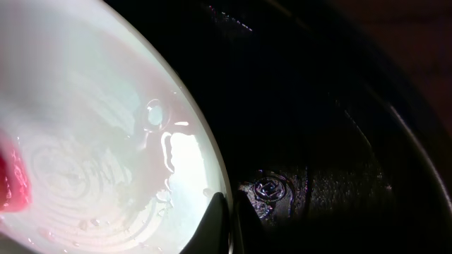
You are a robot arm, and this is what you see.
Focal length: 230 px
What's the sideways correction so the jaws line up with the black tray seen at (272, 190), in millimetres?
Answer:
22 millimetres to the right, approximately.
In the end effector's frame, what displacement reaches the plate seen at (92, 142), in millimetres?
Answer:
It's 60 millimetres to the left, 21 millimetres up and 20 millimetres forward.
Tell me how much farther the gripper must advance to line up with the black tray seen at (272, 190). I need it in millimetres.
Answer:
Around 9 millimetres to go.
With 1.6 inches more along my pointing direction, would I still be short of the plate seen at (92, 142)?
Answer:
no
